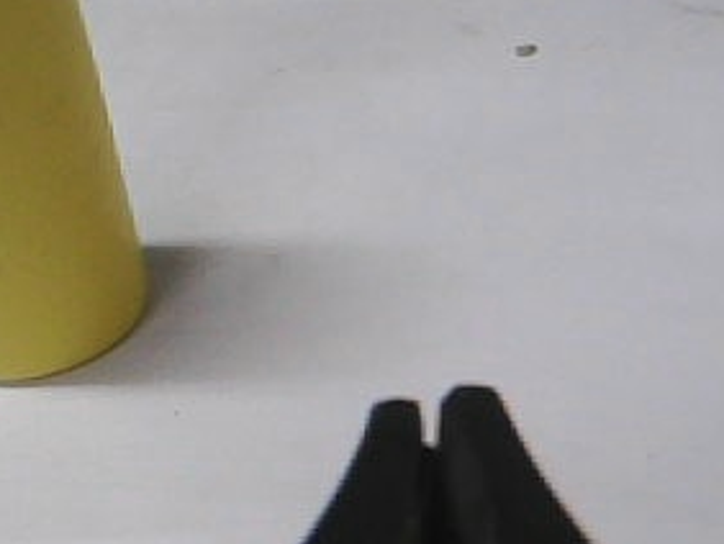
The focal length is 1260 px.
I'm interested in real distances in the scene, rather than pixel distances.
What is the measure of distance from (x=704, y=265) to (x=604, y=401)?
0.215 ft

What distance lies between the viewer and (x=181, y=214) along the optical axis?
42.8 cm

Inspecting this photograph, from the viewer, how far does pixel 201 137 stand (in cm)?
46.6

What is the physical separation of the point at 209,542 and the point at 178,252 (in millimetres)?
120

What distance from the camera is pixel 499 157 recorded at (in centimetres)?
43.6

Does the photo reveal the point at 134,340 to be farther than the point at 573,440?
Yes

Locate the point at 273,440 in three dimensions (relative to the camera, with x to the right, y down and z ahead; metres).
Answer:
(-0.023, 0.044, 0.341)

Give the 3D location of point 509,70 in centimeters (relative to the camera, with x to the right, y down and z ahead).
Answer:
(5.7, -7.8, 48.2)

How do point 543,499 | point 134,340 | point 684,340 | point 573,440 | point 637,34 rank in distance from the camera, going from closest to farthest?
point 543,499 < point 573,440 < point 684,340 < point 134,340 < point 637,34

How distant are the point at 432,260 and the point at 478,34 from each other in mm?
148

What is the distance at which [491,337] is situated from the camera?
364 millimetres

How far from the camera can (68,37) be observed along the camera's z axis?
0.320m

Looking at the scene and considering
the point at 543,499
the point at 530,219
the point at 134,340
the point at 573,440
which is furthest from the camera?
the point at 530,219

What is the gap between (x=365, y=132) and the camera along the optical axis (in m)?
0.458

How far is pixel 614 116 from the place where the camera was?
1.470ft

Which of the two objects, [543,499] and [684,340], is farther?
[684,340]

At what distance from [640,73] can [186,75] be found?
0.179 m

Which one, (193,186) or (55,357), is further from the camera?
(193,186)

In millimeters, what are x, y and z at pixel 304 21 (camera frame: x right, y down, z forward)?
(-25, -106, 532)

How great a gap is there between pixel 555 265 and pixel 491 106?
3.88 inches

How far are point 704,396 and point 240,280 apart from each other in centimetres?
14.5

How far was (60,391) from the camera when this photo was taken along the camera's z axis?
0.364 metres

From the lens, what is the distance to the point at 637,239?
0.391 meters
